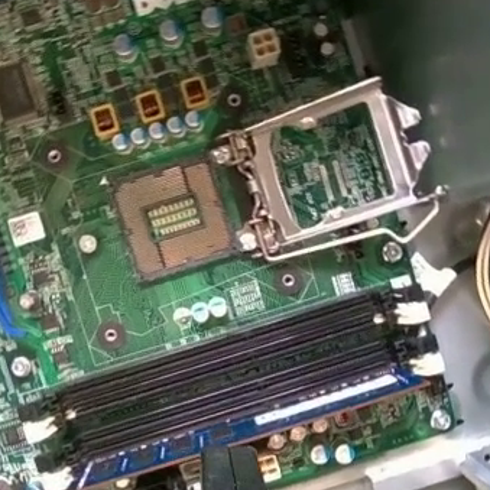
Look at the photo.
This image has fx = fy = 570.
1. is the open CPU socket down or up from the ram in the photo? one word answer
up
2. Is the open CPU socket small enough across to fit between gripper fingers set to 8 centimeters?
yes
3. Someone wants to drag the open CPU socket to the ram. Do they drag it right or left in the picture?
right
